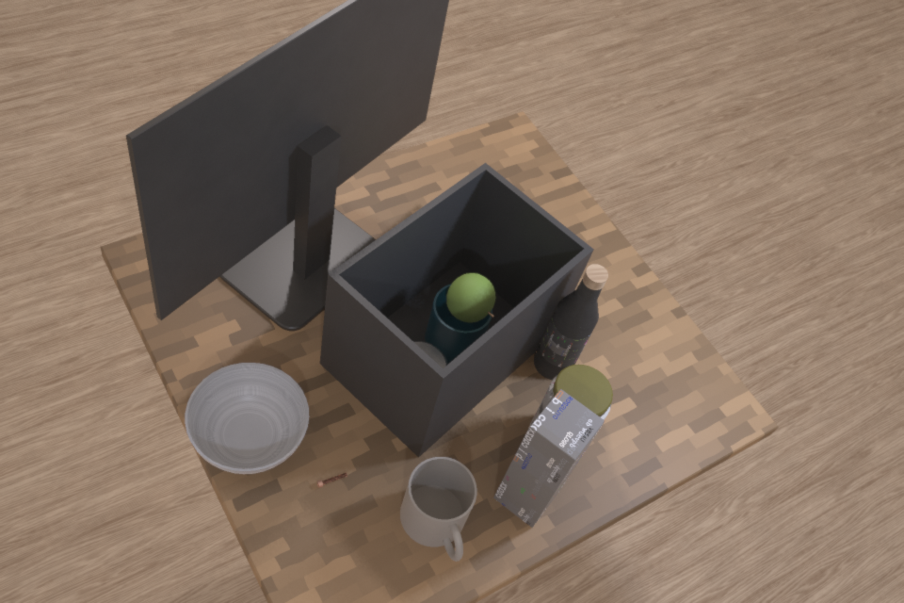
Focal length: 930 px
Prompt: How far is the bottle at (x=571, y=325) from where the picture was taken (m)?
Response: Estimated at 1.27 m.

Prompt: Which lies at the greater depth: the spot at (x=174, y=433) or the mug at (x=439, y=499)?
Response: My answer is the spot at (x=174, y=433).

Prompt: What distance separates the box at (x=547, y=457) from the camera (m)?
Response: 1.11 m.

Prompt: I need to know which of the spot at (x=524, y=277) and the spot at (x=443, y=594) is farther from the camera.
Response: It's the spot at (x=524, y=277).

